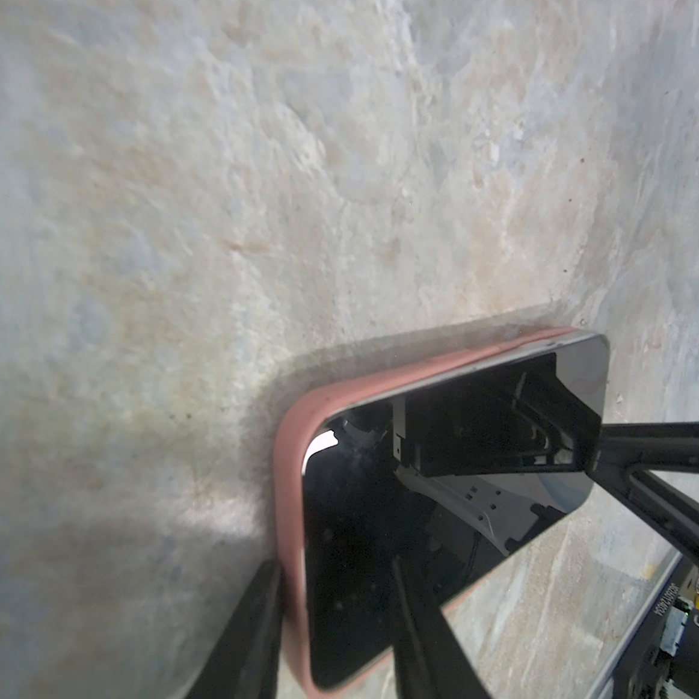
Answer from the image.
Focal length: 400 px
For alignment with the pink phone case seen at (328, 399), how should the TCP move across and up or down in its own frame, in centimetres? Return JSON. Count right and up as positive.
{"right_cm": -0.1, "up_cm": 3.7}

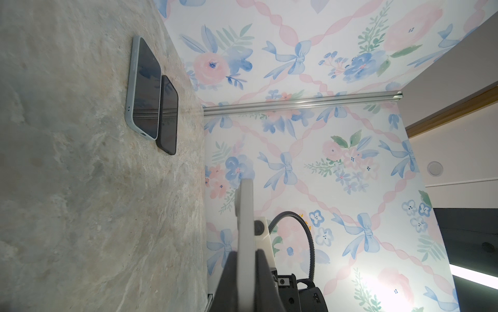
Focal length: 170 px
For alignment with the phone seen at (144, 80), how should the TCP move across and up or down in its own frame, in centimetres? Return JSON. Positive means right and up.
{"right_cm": -16.0, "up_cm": 6.8}

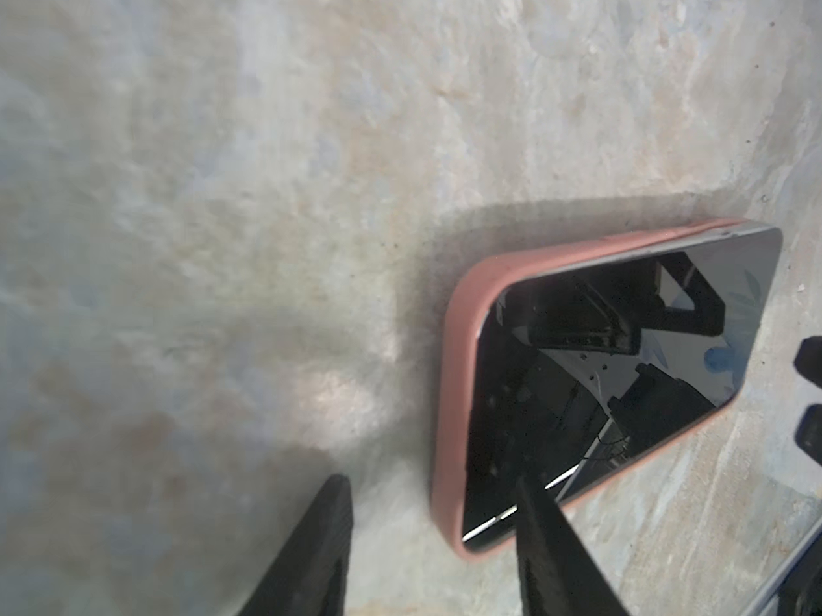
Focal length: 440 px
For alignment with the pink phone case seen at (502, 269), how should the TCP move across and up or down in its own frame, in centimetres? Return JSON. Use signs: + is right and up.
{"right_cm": 1.7, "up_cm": 4.0}

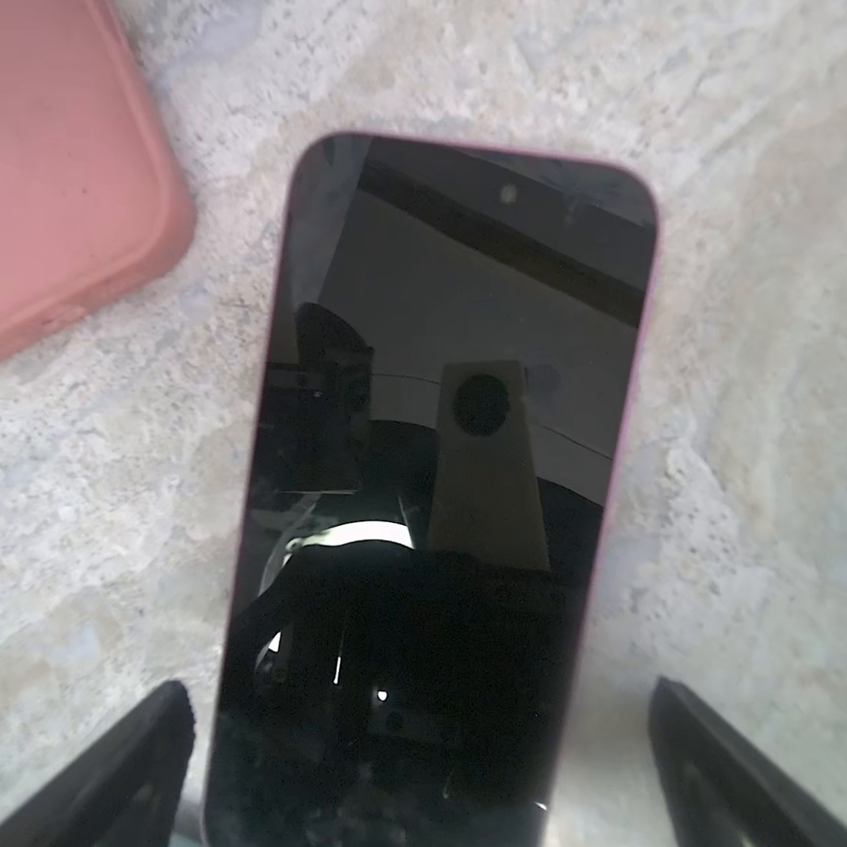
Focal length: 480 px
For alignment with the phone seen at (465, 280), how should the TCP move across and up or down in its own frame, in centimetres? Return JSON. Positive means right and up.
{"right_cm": 1.0, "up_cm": 6.9}

